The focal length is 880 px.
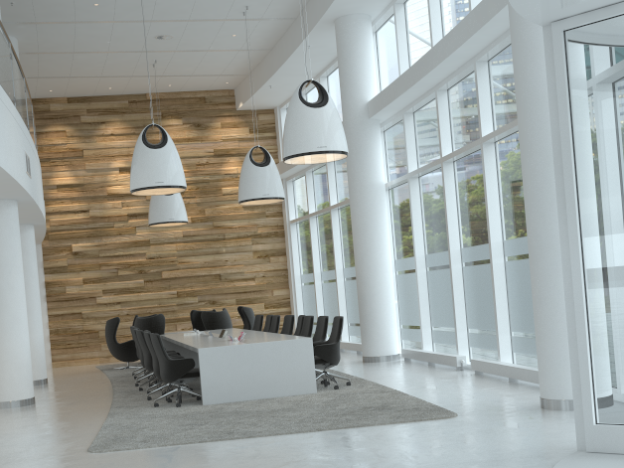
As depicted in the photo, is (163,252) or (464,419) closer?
(464,419)

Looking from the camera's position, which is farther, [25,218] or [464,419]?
[25,218]

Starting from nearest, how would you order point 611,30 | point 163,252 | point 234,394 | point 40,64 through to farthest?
point 611,30
point 234,394
point 40,64
point 163,252

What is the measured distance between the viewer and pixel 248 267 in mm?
22675

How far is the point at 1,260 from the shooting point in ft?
42.1

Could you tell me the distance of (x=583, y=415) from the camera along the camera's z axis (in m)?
6.40

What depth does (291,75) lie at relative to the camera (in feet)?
65.0

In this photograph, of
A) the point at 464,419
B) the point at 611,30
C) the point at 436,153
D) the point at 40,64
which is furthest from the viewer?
the point at 40,64

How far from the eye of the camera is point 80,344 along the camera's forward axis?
21623 millimetres

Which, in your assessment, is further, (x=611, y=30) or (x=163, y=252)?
(x=163, y=252)

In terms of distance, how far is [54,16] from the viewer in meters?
16.1

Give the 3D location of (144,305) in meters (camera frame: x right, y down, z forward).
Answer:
(-4.23, 1.80, 22.02)

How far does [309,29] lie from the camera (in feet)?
55.1

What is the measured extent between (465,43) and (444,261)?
13.0 feet

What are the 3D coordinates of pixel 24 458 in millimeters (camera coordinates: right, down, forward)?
(-2703, 2105, 8034)

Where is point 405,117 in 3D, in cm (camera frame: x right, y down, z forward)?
(158, -195, 1519)

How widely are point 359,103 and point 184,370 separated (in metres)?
6.64

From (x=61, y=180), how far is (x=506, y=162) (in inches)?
528

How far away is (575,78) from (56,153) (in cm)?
1746

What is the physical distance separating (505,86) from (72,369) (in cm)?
1301

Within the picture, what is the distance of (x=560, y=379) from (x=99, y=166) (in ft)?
52.3

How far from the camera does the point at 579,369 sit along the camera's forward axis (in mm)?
6420

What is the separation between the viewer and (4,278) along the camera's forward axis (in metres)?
12.8
